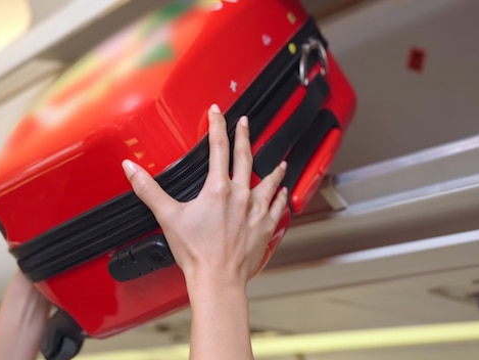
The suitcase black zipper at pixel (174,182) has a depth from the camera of 31.4 inches.
